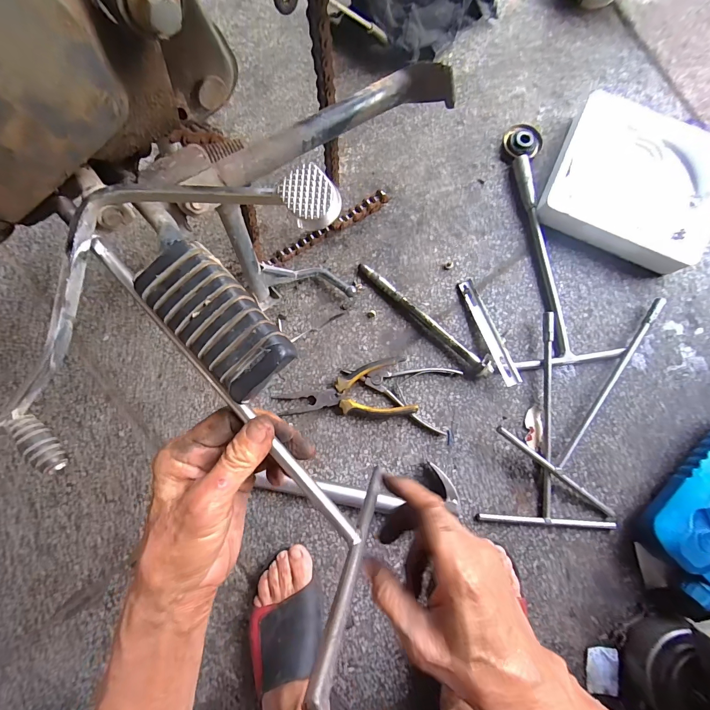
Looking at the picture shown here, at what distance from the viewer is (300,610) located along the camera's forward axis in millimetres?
405

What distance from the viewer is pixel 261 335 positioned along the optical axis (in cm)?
18.4

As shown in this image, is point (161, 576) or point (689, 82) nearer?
point (161, 576)

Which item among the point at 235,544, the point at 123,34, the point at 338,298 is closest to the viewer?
the point at 123,34

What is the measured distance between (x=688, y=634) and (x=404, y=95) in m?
0.685

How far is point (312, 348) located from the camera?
0.498m

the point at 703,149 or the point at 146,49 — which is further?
the point at 703,149

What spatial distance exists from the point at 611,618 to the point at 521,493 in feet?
0.635

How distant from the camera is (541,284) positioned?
20.46 inches

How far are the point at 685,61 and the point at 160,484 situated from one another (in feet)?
3.256

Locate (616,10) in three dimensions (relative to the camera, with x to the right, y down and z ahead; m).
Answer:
(0.469, -0.618, 0.618)

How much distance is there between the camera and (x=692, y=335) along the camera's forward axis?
51.7cm

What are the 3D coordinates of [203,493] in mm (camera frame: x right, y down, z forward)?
(-84, 77, 192)

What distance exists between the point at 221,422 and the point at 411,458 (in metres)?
0.320

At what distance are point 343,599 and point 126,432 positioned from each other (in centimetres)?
42.8

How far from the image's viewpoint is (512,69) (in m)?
0.585

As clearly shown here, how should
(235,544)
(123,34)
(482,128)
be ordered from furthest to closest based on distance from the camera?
1. (482,128)
2. (235,544)
3. (123,34)

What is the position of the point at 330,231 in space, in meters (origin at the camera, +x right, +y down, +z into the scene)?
(-0.038, -0.187, 0.520)

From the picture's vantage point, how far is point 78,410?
47.6 cm

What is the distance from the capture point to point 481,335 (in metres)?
0.497

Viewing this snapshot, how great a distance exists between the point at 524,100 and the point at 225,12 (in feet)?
1.737

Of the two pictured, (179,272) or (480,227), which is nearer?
(179,272)

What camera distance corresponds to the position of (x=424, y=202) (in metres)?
0.540
